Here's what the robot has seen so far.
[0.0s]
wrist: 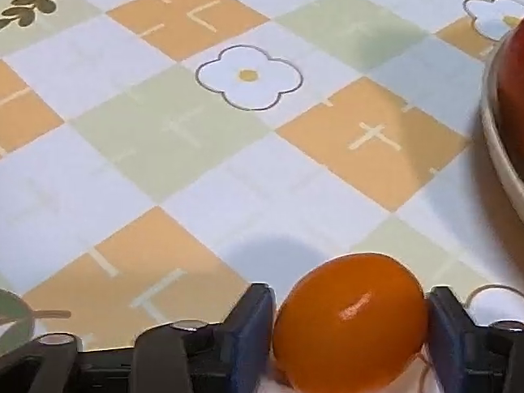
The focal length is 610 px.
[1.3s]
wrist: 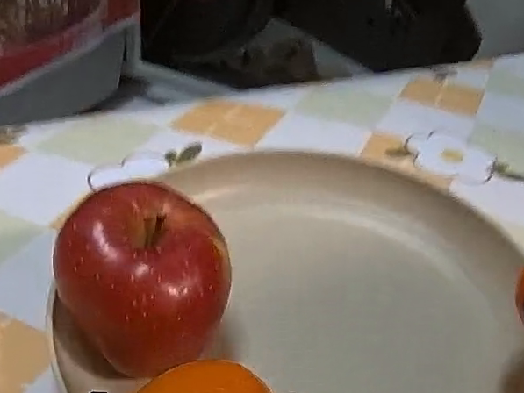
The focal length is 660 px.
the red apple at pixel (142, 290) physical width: 64 millimetres.
